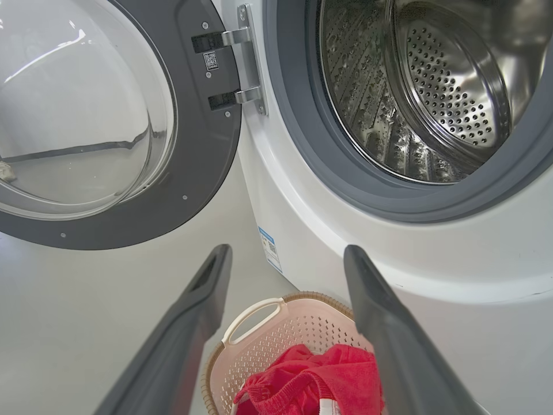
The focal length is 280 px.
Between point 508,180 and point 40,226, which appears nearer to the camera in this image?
point 508,180

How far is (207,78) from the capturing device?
1.214 feet

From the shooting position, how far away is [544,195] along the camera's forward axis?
0.581 feet

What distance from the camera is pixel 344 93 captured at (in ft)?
1.457

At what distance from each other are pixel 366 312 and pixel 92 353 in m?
0.646

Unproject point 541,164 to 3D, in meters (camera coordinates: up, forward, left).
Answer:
(0.027, 0.170, -0.169)

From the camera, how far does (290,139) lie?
39.2 cm

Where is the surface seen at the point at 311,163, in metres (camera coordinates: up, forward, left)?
(0.057, 0.376, -0.048)

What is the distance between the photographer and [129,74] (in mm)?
336

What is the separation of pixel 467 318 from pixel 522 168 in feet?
0.467

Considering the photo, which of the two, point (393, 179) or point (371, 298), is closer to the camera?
point (371, 298)

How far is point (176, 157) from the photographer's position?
40.8 centimetres

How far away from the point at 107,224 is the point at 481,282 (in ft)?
1.572

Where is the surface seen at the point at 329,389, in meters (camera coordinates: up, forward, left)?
(-0.176, 0.265, -0.052)

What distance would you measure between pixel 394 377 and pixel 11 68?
0.448 metres

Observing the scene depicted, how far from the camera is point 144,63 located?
1.107 ft

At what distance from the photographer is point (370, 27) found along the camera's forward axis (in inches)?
18.40

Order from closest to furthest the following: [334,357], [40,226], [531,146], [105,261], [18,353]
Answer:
[531,146], [334,357], [40,226], [18,353], [105,261]

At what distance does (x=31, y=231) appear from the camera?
395mm

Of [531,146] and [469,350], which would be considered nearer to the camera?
[531,146]

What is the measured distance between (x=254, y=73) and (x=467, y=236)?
1.059 feet

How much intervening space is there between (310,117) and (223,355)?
0.348m

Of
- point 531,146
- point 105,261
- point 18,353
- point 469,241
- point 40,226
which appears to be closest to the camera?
point 531,146
